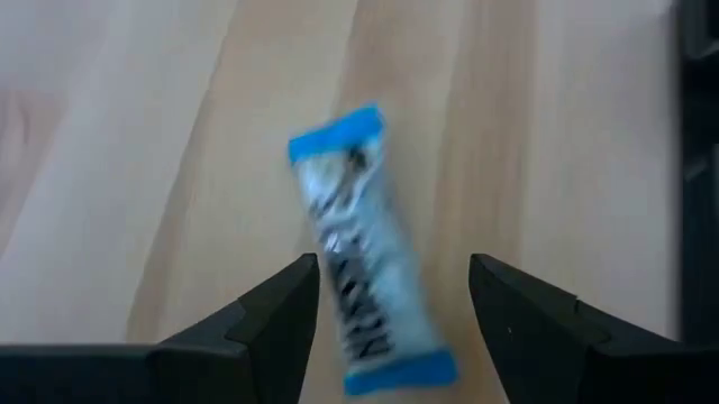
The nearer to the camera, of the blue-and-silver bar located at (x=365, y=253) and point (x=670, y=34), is the blue-and-silver bar located at (x=365, y=253).
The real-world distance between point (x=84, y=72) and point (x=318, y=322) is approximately 12.2 cm.
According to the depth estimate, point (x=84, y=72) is 13.0 cm from the camera.
